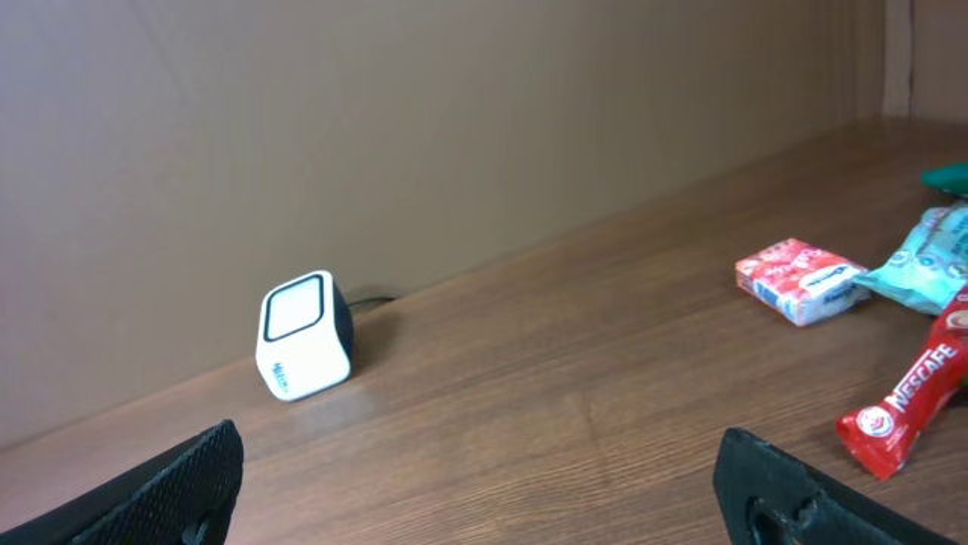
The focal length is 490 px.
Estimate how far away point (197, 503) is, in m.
0.080
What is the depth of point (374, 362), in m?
0.521
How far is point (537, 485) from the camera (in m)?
0.310
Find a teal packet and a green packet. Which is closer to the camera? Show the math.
Teal packet: pixel (923, 274), depth ≈ 29.7 cm
Green packet: pixel (946, 179), depth ≈ 40.1 cm
Depths: 29.7 < 40.1
Closer to the camera: teal packet
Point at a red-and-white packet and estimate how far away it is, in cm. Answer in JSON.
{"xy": [879, 430], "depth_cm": 24.5}
